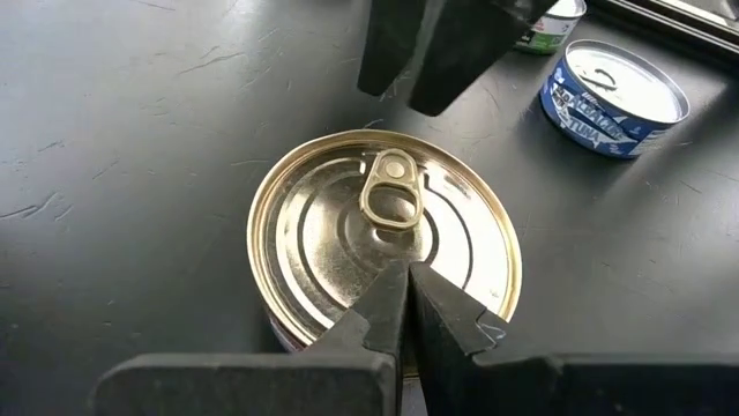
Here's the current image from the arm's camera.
Prompt: Quick one: depth of the point at (314, 294) (centimeters)? No need to be exact.
Response: 10 cm

Prompt: Quick one: depth of the point at (512, 182) (centimeters)? No need to be exact.
Response: 21 cm

Prompt: Quick one: depth of the point at (116, 251) (centimeters)? No need to be exact.
Response: 14 cm

Prompt: Quick one: depth of the point at (305, 132) (centimeters)? No need to be exact.
Response: 19 cm

